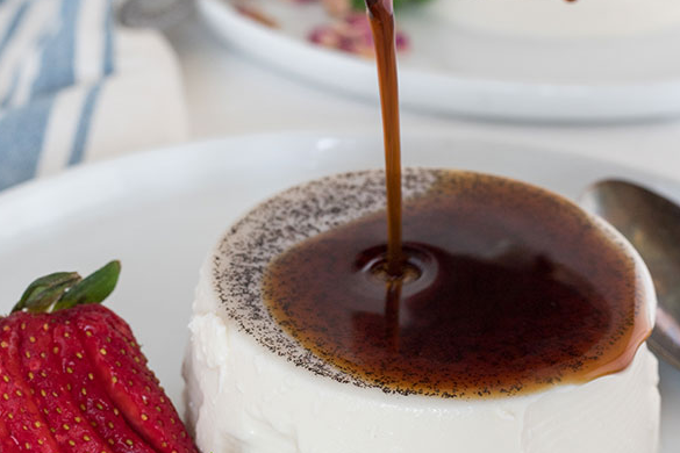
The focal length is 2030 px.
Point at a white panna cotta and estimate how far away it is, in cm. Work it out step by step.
Position in the image: (445, 429)
Edges: (190, 347), (655, 425)
Apparent size = sqrt((655 - 190)^2 + (425 - 347)^2) = 471 px
Physical size: about 7.3 cm
Distance = focal length * physical size / apparent size = 2030 * 7.3 / 471 = 31.5 cm
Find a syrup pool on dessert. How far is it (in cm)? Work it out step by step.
Position in the image: (466, 292)
Edges: (264, 292), (641, 292)
Apparent size = 641 - 264 = 377 px
Physical size: about 6.1 cm
Distance = focal length * physical size / apparent size = 2030 * 6.1 / 377 = 32.8 cm
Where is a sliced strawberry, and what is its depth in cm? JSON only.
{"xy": [90, 440], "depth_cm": 30.8}
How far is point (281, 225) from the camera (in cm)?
34.8
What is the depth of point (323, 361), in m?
0.313
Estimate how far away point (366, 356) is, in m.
0.315
